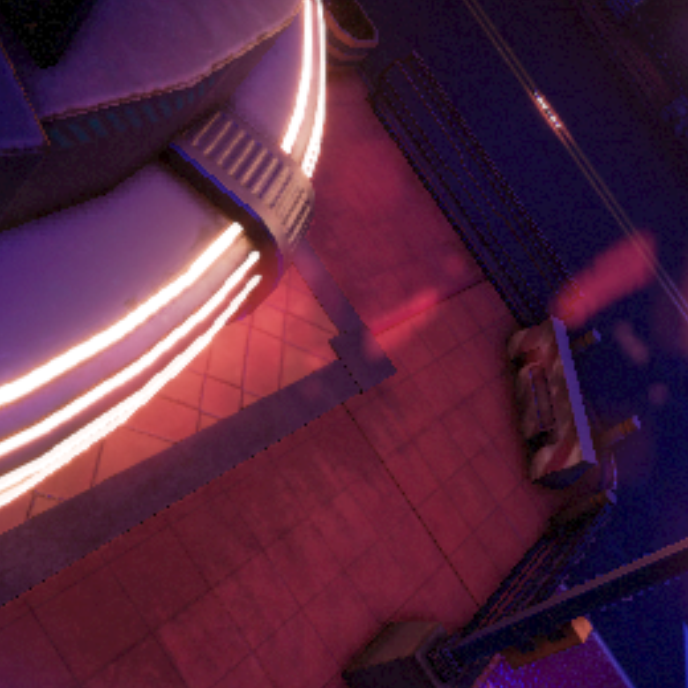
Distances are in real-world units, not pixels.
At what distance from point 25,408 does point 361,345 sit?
27.5 ft

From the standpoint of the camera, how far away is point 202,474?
347 inches

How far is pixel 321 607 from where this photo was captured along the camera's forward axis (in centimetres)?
890

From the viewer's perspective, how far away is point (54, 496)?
7892 mm

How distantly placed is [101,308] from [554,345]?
1023cm

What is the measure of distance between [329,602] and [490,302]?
6.22m

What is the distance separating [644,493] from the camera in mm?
13969

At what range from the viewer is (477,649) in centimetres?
794

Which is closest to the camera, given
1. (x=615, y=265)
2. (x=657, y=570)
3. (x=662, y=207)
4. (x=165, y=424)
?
(x=657, y=570)

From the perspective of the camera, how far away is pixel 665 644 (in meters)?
12.3

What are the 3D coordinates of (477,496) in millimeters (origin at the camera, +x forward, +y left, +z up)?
(11110, -1815, -1991)

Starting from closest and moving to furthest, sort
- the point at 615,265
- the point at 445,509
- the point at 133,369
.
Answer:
the point at 133,369, the point at 445,509, the point at 615,265

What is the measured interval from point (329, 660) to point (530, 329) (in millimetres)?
6282

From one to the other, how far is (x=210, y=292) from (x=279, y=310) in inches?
278

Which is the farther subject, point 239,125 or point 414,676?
point 414,676

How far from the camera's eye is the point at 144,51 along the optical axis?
2.89 metres

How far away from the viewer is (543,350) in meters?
12.7

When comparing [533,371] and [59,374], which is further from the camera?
[533,371]

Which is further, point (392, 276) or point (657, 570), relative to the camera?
point (392, 276)

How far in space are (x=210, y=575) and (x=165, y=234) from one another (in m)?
5.51

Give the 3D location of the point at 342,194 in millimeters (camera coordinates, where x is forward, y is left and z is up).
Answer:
(12579, -55, 2221)

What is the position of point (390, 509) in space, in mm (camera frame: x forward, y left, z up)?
(10091, -610, -1926)

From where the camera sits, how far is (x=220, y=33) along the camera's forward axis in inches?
127
